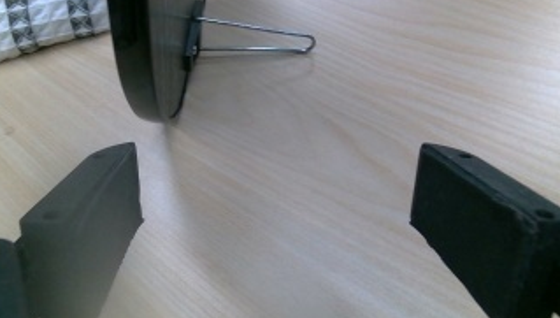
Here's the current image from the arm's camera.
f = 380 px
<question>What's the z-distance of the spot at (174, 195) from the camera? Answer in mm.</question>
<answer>179 mm</answer>
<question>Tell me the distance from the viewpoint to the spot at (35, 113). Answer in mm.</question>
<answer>206 mm</answer>
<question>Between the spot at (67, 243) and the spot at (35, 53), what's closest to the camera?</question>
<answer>the spot at (67, 243)</answer>
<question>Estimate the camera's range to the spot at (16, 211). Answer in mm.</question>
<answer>172 mm</answer>
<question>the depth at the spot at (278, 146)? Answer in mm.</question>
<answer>196 mm</answer>
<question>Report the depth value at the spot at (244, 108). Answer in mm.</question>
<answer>210 mm</answer>
